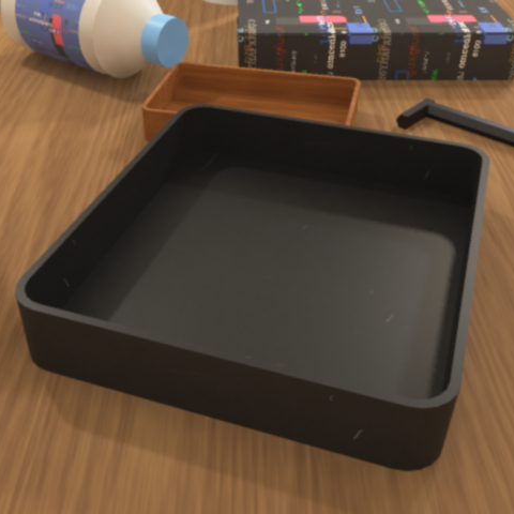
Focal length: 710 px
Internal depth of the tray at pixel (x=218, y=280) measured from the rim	3 cm
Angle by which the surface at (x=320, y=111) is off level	0 degrees
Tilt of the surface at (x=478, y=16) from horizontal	0 degrees
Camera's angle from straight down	53 degrees
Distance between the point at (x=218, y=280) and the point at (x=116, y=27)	21 cm
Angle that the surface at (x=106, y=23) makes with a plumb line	23 degrees
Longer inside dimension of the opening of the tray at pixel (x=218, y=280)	16 cm
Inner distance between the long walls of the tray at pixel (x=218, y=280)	15 cm
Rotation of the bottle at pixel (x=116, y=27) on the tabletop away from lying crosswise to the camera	35 degrees
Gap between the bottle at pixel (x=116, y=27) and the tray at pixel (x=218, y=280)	8 cm
